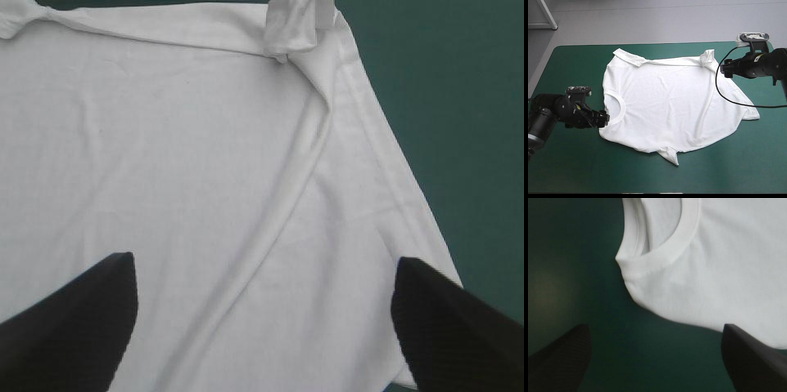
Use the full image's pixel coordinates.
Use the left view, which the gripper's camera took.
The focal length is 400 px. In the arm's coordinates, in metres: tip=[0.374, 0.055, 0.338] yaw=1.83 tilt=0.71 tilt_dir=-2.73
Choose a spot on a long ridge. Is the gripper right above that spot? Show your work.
Long ridge: pixel (287, 197)
Going straight down, the gripper lands at: (295, 308)
Error right in the image ≈ -0.007 m
Error up in the image ≈ 0.103 m
Image right, in the arm's axes = (cos(yaw), sin(yaw)) = (cos(1.83), sin(1.83)) = (-0.256, 0.967)
Image up, in the arm's axes = (-sin(yaw), cos(yaw)) = (-0.967, -0.256)
Move = error right × image right + error up × image up = -0.007 × (-0.256, 0.967) + 0.103 × (-0.967, -0.256) = (-0.098, -0.033) m
Goal = tip + move = (0.374, 0.055) + (-0.098, -0.033) = (0.276, 0.022) m
Distance to move = √((-0.098)² + (-0.033)²) = 0.103 m
Lined up (within 0.02 m)? 0.103 ≥ 0.02, so no
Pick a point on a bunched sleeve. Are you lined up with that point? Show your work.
Bunched sleeve: pixel (295, 24)
Going straight down, the gripper lands at: (295, 308)
Error right in the image ≈ 0.004 m
Error up in the image ≈ 0.250 m
Image right, in the arm's axes = (cos(yaw), sin(yaw)) = (cos(1.83), sin(1.83)) = (-0.256, 0.967)
Image up, in the arm's axes = (-sin(yaw), cos(yaw)) = (-0.967, -0.256)
Move = error right × image right + error up × image up = 0.004 × (-0.256, 0.967) + 0.250 × (-0.967, -0.256) = (-0.243, -0.060) m
Goal = tip + move = (0.374, 0.055) + (-0.243, -0.060) = (0.131, -0.005) m
Distance to move = √((-0.243)² + (-0.060)²) = 0.250 m
Lined up (within 0.02 m)? 0.250 ≥ 0.02, so no
